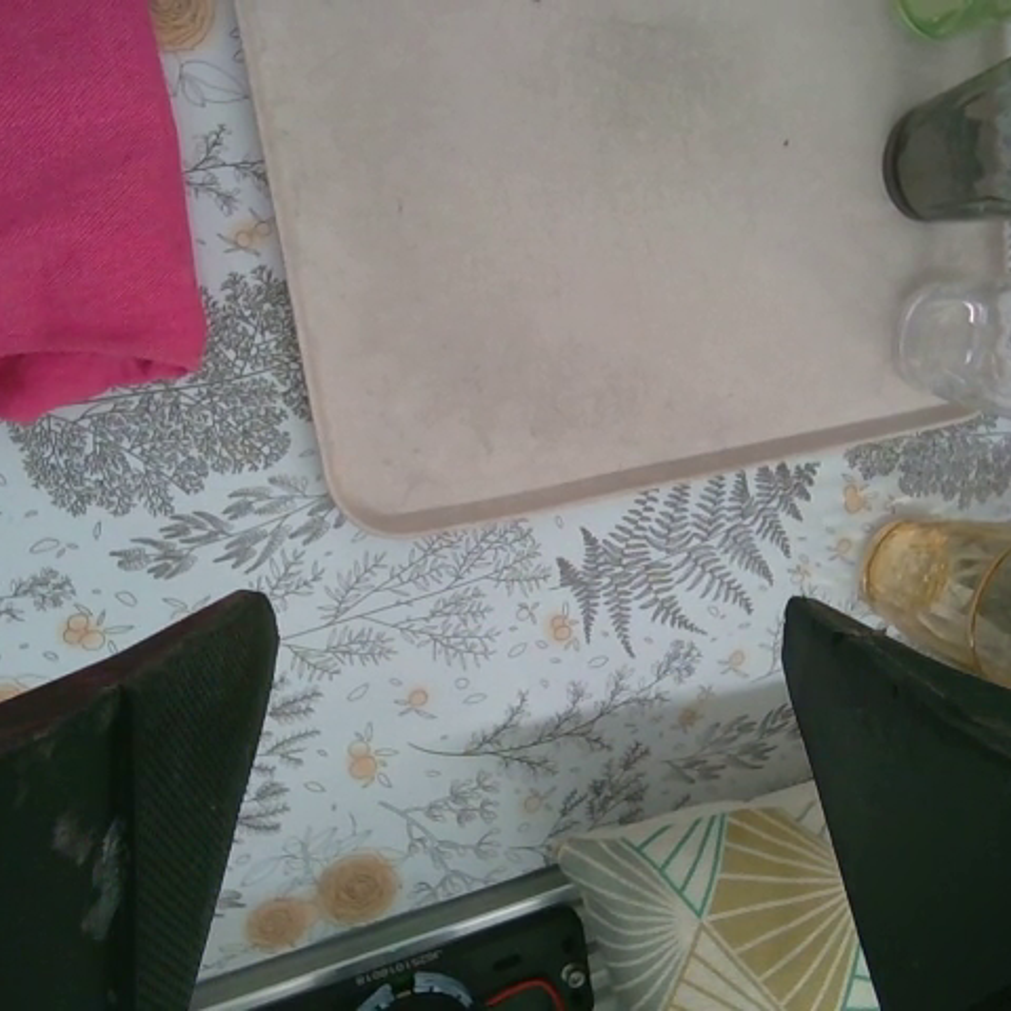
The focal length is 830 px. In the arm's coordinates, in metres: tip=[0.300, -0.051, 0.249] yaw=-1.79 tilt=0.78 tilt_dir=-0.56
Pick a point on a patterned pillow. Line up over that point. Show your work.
Patterned pillow: pixel (717, 906)
Going straight down, the gripper lands at: (370, 475)
Gap right in the picture ≈ 0.134 m
Gap up in the picture ≈ -0.186 m
Picture right, in the arm's axes = (cos(yaw), sin(yaw)) = (cos(-1.79), sin(-1.79)) = (-0.217, -0.976)
Picture up, in the arm's axes = (-sin(yaw), cos(yaw)) = (0.976, -0.217)
Move = gap right × picture right + gap up × picture up = 0.134 × (-0.217, -0.976) + (-0.186) × (0.976, -0.217) = (-0.211, -0.090) m
Goal = tip + move = (0.300, -0.051) + (-0.211, -0.090) = (0.089, -0.141) m
Length of the move = √((-0.211)² + (-0.090)²) = 0.229 m
Lined up before moving (within 0.02 m)? 0.229 ≥ 0.02, so no
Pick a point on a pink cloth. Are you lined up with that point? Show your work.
Pink cloth: pixel (24, 251)
Going straight down, the gripper lands at: (370, 475)
Gap right in the picture ≈ -0.122 m
Gap up in the picture ≈ 0.088 m
Picture right, in the arm's axes = (cos(yaw), sin(yaw)) = (cos(-1.79), sin(-1.79)) = (-0.217, -0.976)
Picture up, in the arm's axes = (-sin(yaw), cos(yaw)) = (0.976, -0.217)
Move = gap right × picture right + gap up × picture up = -0.122 × (-0.217, -0.976) + 0.088 × (0.976, -0.217) = (0.112, 0.100) m
Goal = tip + move = (0.300, -0.051) + (0.112, 0.100) = (0.412, 0.049) m
Length of the move = √(0.112² + 0.100²) = 0.150 m
Lined up (within 0.02 m)? 0.150 ≥ 0.02, so no
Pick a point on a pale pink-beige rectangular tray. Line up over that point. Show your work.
Pale pink-beige rectangular tray: pixel (599, 251)
Going straight down, the gripper lands at: (370, 475)
Gap right in the picture ≈ 0.110 m
Gap up in the picture ≈ 0.101 m
Picture right, in the arm's axes = (cos(yaw), sin(yaw)) = (cos(-1.79), sin(-1.79)) = (-0.217, -0.976)
Picture up, in the arm's axes = (-sin(yaw), cos(yaw)) = (0.976, -0.217)
Move = gap right × picture right + gap up × picture up = 0.110 × (-0.217, -0.976) + 0.101 × (0.976, -0.217) = (0.075, -0.129) m
Goal = tip + move = (0.300, -0.051) + (0.075, -0.129) = (0.375, -0.180) m
Length of the move = √(0.075² + (-0.129)²) = 0.149 m
Lined up before moving (within 0.02 m)? 0.149 ≥ 0.02, so no
